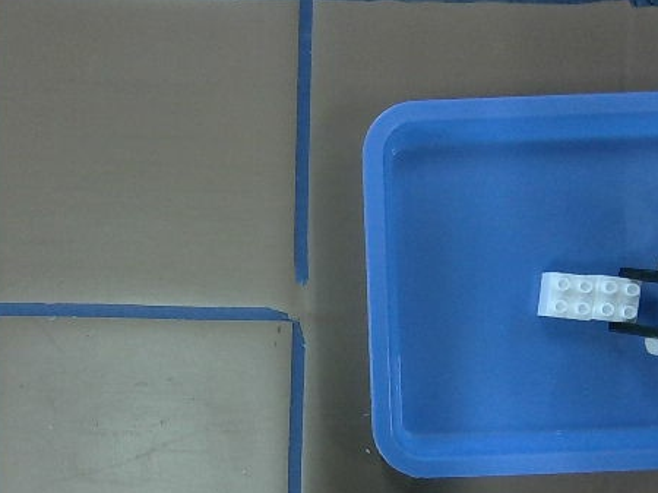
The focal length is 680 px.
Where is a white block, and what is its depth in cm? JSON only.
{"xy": [578, 297], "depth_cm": 48.5}
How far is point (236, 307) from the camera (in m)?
0.509
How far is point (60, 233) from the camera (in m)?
0.509
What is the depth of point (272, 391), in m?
0.510
